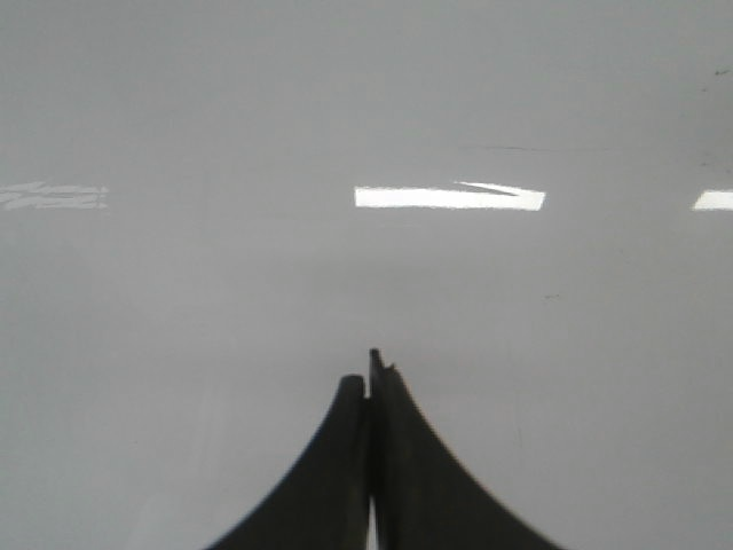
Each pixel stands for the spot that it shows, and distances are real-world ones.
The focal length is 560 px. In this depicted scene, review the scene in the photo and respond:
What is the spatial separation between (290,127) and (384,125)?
0.064m

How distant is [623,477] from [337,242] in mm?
250

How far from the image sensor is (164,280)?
1.320 ft

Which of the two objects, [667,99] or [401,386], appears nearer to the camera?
[401,386]

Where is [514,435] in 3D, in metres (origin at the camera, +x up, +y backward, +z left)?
(-0.119, -0.389, -0.104)

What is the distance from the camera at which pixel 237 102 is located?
0.389 m

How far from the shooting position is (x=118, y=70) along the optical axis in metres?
0.394

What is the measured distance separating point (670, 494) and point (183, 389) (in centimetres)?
34.2

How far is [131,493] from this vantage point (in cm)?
41.5

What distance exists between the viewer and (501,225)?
0.380 metres

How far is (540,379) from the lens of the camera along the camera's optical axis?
0.385 metres

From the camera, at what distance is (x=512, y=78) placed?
1.223 feet

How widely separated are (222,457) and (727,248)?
0.371 meters

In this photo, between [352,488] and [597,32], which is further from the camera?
[597,32]

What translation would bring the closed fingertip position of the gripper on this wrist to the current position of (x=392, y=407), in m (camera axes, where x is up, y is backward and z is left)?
(0.007, 0.020, -0.002)

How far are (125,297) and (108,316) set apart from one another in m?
0.019

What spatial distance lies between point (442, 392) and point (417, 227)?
115mm

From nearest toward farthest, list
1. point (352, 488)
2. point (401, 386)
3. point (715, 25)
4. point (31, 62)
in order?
point (352, 488) → point (401, 386) → point (715, 25) → point (31, 62)

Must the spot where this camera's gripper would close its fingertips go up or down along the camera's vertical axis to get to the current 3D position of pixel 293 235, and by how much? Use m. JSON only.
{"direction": "up", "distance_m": 0.050}

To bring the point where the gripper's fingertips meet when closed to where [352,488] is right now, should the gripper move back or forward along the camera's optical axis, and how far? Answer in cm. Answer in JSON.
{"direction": "back", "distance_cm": 4.0}

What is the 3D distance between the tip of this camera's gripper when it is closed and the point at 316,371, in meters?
0.287

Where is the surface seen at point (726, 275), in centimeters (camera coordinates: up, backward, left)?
(-0.9, -37.0, -23.6)

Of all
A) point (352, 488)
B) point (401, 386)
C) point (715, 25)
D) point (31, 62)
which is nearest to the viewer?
point (352, 488)

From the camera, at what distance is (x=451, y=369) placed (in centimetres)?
38.9

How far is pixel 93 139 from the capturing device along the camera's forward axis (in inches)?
15.72

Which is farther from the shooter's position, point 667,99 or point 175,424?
point 175,424

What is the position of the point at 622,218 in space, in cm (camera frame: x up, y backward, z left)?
(2.9, -37.3, -17.1)
